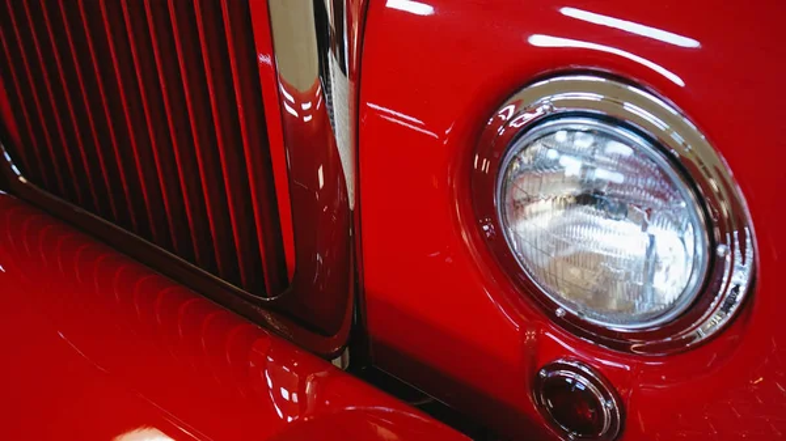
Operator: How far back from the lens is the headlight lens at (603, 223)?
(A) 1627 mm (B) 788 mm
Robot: (B)
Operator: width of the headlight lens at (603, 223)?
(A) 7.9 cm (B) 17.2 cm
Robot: (B)
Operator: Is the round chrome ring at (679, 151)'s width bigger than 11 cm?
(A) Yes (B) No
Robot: (A)
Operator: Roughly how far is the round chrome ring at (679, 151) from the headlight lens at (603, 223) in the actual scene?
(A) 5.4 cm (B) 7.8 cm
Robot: (B)
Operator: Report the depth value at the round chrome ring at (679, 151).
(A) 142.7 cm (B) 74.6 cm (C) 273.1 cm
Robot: (B)
